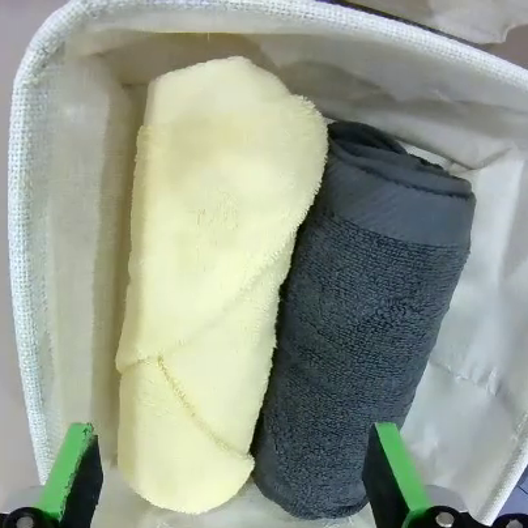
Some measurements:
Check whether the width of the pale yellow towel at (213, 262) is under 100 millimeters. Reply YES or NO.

YES

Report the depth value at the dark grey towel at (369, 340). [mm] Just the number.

202

